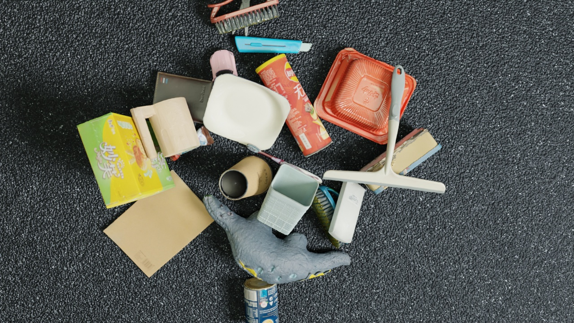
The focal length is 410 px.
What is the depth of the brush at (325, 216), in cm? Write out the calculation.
Edge pixels: (329, 187), (333, 246)
Physical size across the line of sight ≈ 13.0 cm
Size in pixels = sqrt((333 - 329)^2 + (246 - 187)^2) = 59 px
Depth = focal length * physical size / size in pixels = 410 * 13.0 / 59 = 90.3 cm
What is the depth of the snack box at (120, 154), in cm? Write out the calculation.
Edge pixels: (110, 113), (141, 199)
Physical size across the line of sight ≈ 18.0 cm
Size in pixels = sqrt((141 - 110)^2 + (199 - 113)^2) = 91 px
Depth = focal length * physical size / size in pixels = 410 * 18.0 / 91 = 81.1 cm
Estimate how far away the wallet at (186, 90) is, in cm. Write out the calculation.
Edge pixels: (154, 90), (207, 102)
Physical size across the line of sight ≈ 11.8 cm
Size in pixels = sqrt((207 - 154)^2 + (102 - 90)^2) = 54 px
Depth = focal length * physical size / size in pixels = 410 * 11.8 / 54 = 89.6 cm
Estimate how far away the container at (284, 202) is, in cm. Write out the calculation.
Edge pixels: (303, 172), (272, 228)
Physical size across the line of sight ≈ 13.4 cm
Size in pixels = sqrt((303 - 272)^2 + (228 - 172)^2) = 64 px
Depth = focal length * physical size / size in pixels = 410 * 13.4 / 64 = 85.8 cm
